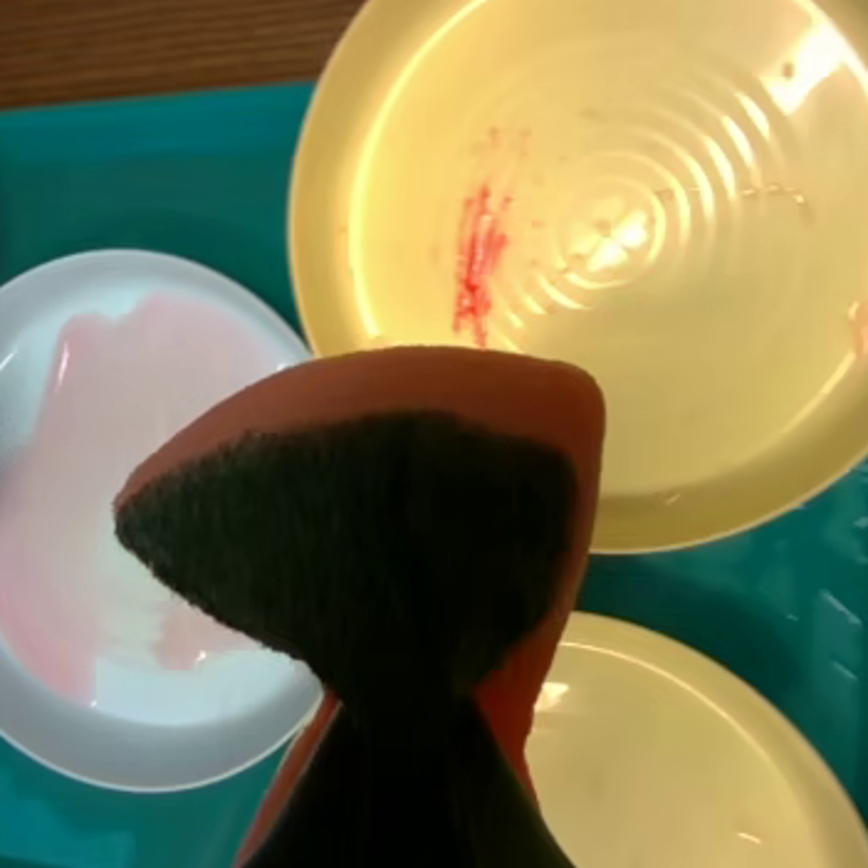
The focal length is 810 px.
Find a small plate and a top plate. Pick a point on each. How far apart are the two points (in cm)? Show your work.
Small plate: at (119, 340), depth ~ 29.2 cm
Top plate: at (641, 186), depth ~ 23.8 cm
Gap in the image plane ~ 17.9 cm
Depth gap = 29.2 - 23.8 = 5.4 cm
Total distance = sqrt(gap in the image plane**2 + depth gap**2) = sqrt(17.9**2 + 5.4**2) = 18.7 cm
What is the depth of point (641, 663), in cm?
24.2
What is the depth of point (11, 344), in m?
0.303
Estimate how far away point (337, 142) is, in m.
0.243
